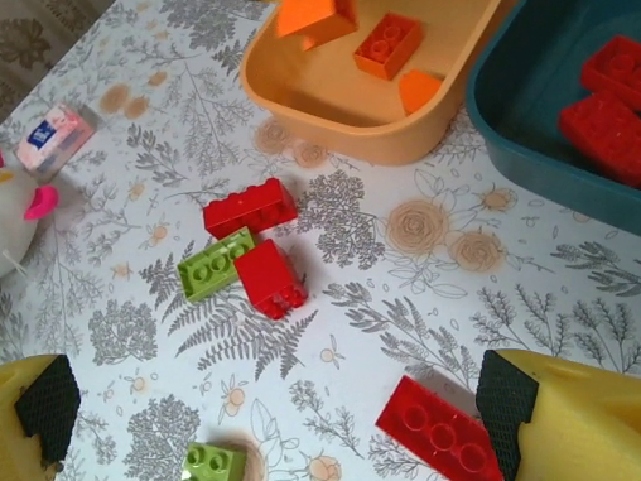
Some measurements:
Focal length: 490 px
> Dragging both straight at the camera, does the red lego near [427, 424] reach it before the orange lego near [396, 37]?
yes
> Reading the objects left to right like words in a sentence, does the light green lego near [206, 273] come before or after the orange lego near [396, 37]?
before
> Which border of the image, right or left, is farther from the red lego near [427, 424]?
left
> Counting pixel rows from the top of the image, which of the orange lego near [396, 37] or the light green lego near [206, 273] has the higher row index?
the light green lego
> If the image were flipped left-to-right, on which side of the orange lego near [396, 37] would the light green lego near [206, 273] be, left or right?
right
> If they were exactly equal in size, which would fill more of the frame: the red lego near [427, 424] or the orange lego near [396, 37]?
the red lego
